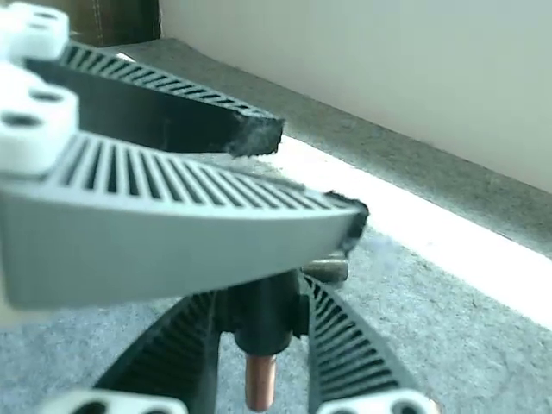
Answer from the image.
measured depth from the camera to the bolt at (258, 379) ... 12.2 cm
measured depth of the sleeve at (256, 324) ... 10.7 cm
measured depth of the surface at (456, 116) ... 44.4 cm
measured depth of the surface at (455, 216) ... 35.9 cm
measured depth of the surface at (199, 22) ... 64.8 cm
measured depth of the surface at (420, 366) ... 23.2 cm
